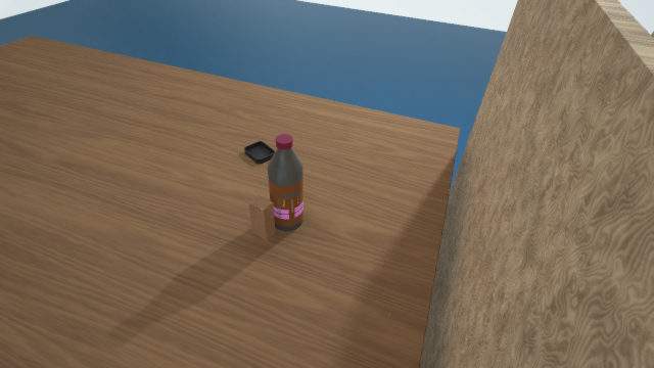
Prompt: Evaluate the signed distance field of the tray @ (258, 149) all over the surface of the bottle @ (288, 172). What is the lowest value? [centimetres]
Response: 17cm

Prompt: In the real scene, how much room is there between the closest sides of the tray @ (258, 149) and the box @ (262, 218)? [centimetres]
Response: 21cm

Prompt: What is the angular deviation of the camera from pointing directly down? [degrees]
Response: 49°

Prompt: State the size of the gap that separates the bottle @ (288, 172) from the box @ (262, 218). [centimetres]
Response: 1cm

